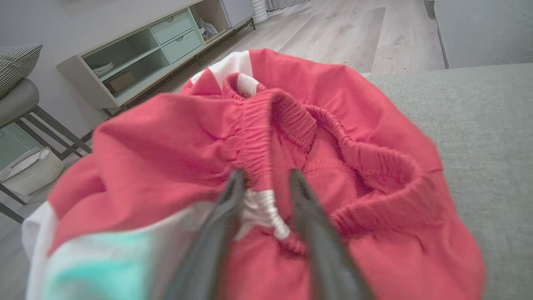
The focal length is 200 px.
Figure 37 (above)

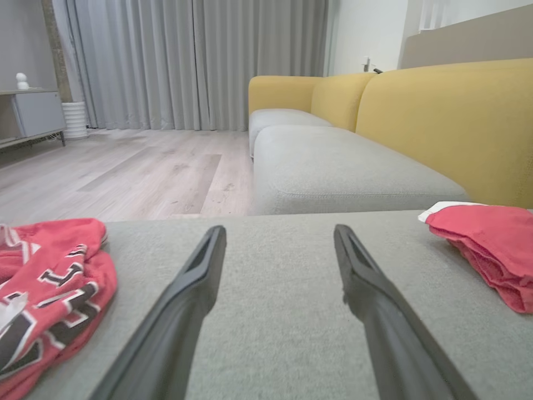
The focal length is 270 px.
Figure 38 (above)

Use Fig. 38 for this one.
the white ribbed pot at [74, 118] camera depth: 2.78 m
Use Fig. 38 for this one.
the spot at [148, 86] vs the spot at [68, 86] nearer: the spot at [68, 86]
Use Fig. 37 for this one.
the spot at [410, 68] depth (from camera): 0.89 m
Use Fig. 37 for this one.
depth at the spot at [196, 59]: 2.19 m
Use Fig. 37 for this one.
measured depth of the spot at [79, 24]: 1.36 m
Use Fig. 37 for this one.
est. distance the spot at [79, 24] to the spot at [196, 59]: 1.01 m
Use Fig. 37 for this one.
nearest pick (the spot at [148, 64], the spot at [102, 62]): the spot at [102, 62]
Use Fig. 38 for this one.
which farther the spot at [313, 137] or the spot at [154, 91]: the spot at [154, 91]
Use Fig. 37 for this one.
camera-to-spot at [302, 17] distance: 2.25 m
